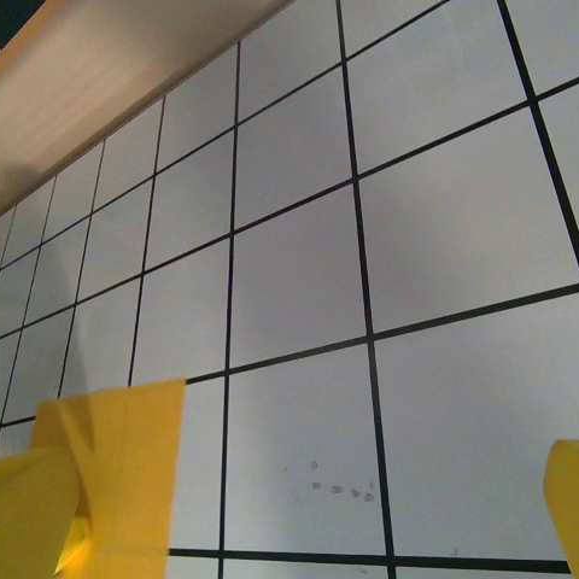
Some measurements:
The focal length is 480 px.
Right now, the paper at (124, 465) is 0.27 metres from the gripper tips.
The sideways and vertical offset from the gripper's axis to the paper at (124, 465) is 0.12 metres left and 0.18 metres down.
